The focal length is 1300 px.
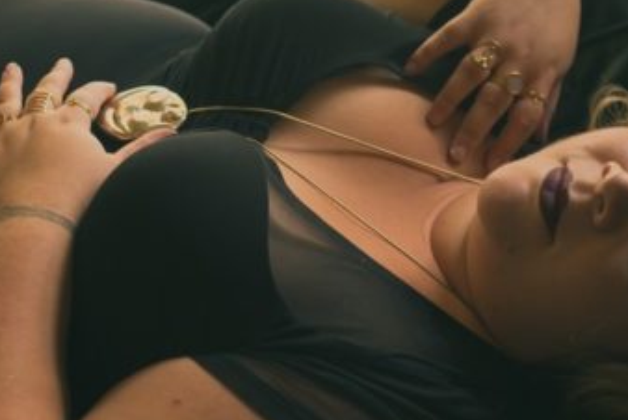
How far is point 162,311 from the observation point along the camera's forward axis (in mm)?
1087

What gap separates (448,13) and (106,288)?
22.8 inches

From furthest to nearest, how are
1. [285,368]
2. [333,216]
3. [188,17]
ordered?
[188,17], [333,216], [285,368]

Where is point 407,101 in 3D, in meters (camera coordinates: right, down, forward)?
(0.10, -0.12, 1.40)

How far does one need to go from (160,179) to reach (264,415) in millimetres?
249

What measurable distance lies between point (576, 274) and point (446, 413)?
18 cm

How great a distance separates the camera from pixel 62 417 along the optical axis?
1.07 meters

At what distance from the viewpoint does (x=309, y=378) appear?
3.40ft

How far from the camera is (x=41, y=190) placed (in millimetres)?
1189

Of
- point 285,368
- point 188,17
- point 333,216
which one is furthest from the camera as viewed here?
point 188,17

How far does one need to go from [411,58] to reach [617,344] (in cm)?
41

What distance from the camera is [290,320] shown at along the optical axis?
3.51 ft

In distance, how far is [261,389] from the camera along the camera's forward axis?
1014 mm

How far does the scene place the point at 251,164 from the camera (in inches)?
46.6

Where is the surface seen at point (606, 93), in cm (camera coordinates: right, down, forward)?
(32, -13, 142)

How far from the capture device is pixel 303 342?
1.05 meters

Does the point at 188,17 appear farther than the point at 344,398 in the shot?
Yes

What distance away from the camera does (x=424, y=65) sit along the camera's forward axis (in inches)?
55.3

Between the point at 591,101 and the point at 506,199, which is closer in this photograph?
the point at 506,199

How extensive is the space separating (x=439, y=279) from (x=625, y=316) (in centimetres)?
18

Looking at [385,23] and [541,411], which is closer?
[541,411]

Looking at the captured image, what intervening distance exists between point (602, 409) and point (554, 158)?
9.6 inches

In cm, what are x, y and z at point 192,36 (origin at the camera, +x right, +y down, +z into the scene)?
(-14, -20, 154)
